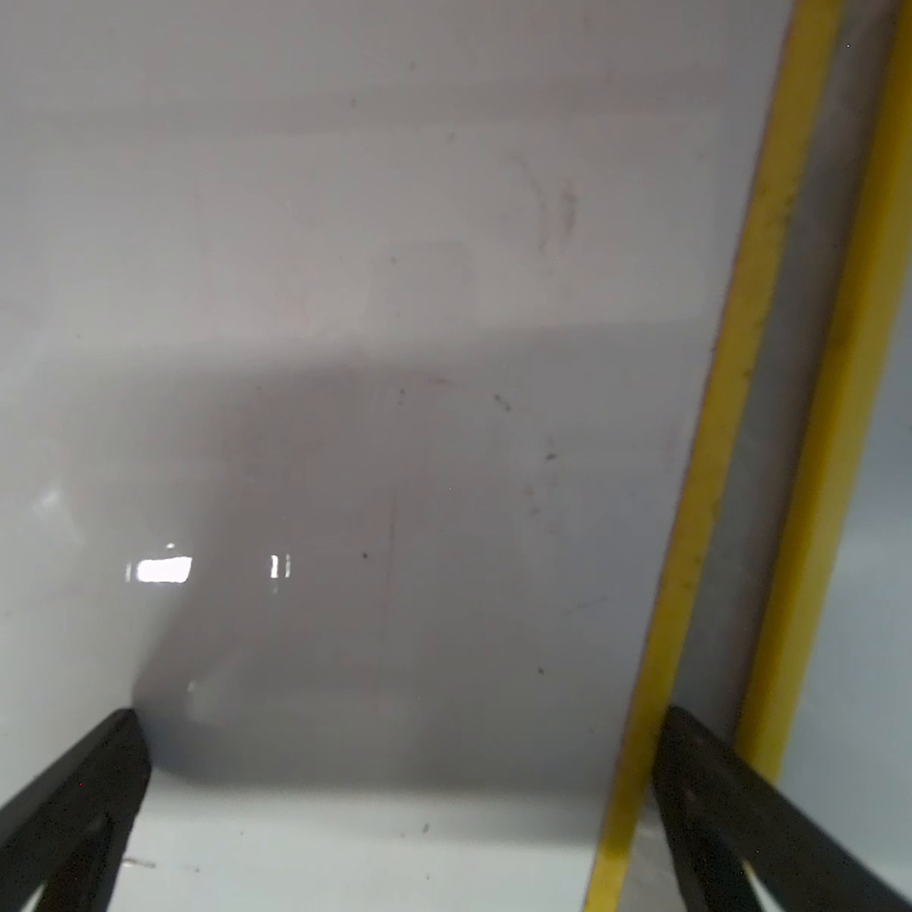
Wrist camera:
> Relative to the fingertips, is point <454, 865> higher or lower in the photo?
In the photo, point <454, 865> appears lower than the fingertips.
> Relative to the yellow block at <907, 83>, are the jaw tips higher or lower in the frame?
The jaw tips are lower in the frame.
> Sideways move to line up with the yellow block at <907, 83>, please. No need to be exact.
The horizontal offset in the image from the tool tip to the yellow block at <907, 83> is 7 cm to the right.
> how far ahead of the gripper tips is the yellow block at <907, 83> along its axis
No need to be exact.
In the gripper's forward direction, the gap from the tips to the yellow block at <907, 83> measures 2 cm.
